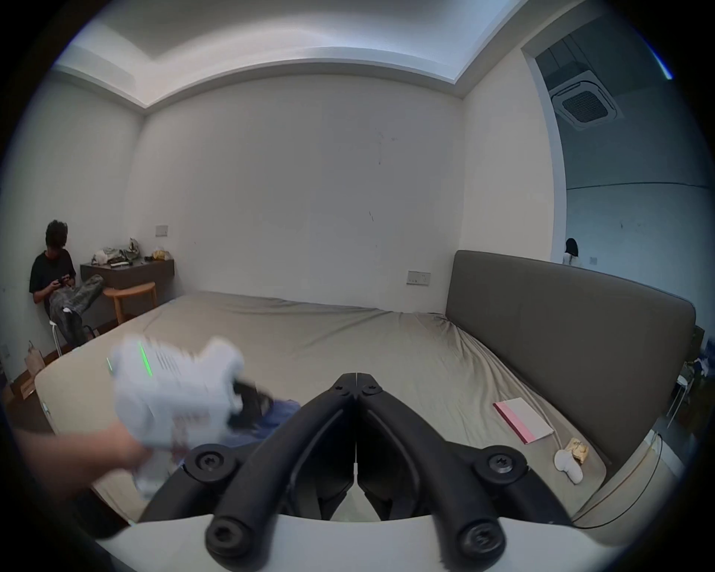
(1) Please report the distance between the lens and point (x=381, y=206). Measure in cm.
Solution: about 136.7 cm
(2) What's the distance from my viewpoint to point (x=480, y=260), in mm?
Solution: about 1105 mm
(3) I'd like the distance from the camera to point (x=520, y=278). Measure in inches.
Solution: about 30.2 in
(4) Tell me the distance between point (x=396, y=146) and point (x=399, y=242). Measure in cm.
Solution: about 70.9 cm
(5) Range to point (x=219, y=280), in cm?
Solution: about 140.7 cm
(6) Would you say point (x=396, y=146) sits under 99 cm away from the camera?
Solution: no
